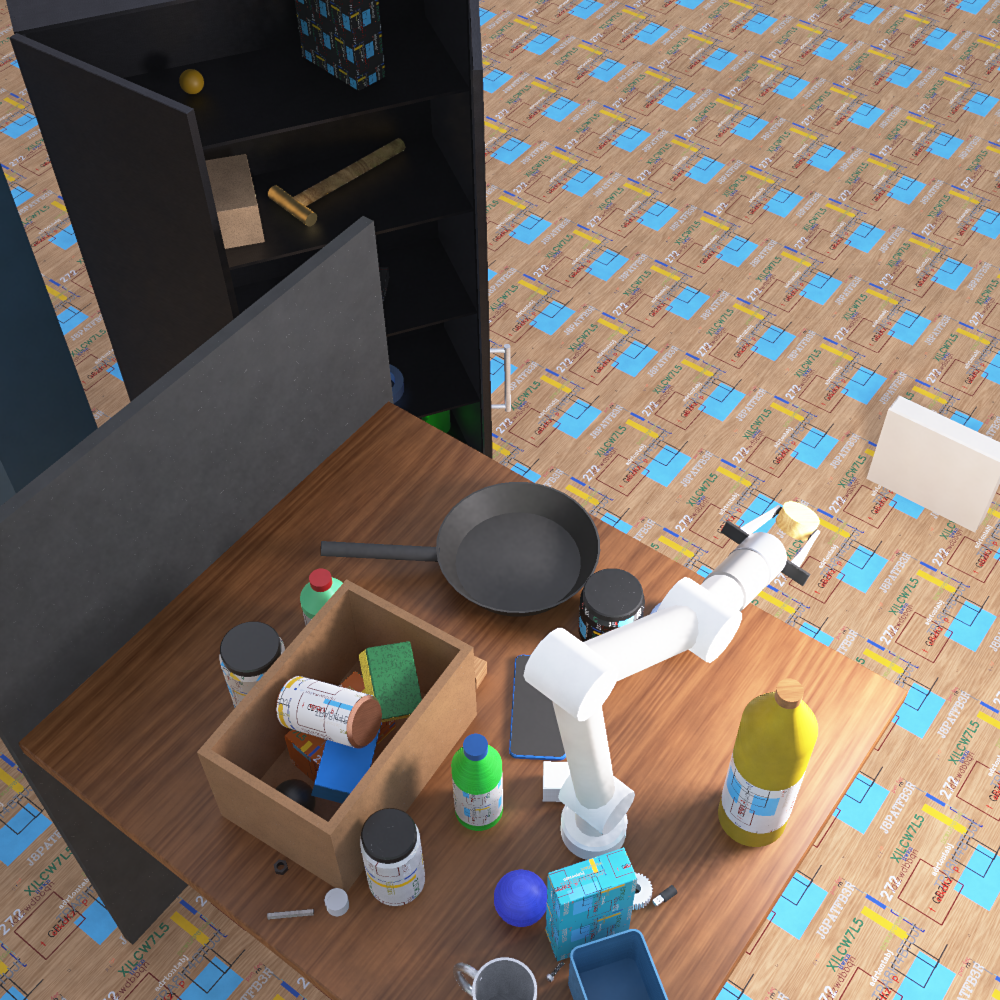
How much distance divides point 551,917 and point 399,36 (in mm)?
1531

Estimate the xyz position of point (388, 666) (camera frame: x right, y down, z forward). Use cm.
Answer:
(-14.0, 20.9, 166.8)

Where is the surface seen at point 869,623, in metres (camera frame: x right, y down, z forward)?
(0.767, 0.256, 2.750)

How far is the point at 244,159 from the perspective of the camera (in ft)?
7.819

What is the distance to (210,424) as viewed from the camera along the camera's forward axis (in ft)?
5.939

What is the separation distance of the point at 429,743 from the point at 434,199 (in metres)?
1.142

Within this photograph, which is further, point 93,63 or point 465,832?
point 93,63

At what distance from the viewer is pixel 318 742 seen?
1699 mm

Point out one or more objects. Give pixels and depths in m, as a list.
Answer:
- sponge (391, 679): 1.664 m
- mug (498, 980): 1.530 m

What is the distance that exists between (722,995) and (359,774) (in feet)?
3.233

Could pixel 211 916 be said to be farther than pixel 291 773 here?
Yes

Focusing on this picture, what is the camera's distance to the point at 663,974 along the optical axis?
1.584 m

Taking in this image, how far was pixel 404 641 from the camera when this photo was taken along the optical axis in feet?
5.740

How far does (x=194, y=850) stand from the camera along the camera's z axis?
1690mm

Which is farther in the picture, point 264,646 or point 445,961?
point 264,646

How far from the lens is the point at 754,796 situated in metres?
1.585

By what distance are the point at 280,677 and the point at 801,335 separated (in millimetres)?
2017

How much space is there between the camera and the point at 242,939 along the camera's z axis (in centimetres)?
234.6
